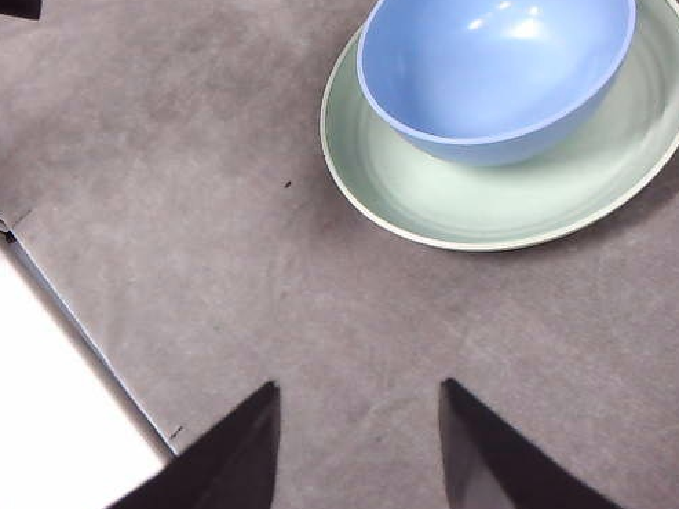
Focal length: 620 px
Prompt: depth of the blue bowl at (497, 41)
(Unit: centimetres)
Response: approximately 35.5 cm

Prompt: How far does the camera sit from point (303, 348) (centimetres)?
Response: approximately 33.4 cm

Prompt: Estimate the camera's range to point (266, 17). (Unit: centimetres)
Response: approximately 46.2 cm

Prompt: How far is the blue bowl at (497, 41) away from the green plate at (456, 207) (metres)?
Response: approximately 0.103 m

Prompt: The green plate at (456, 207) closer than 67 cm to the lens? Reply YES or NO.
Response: YES

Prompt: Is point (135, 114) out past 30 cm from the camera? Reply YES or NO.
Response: YES

